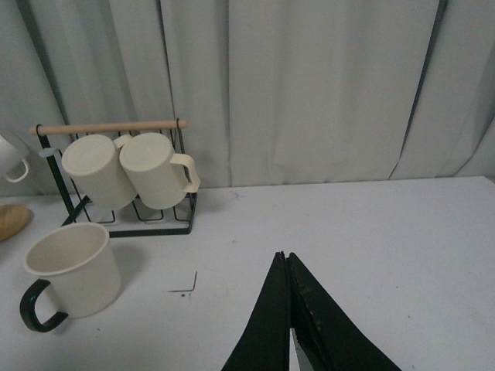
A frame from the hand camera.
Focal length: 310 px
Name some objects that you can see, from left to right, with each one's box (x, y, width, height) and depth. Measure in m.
- white cup: [0, 135, 29, 48], 0.471 m
- white cup: [20, 223, 101, 109], 0.417 m
- black metal dish rack: [32, 118, 165, 120], 0.536 m
- white cup: [62, 134, 76, 75], 0.422 m
- white cup: [120, 133, 80, 76], 0.436 m

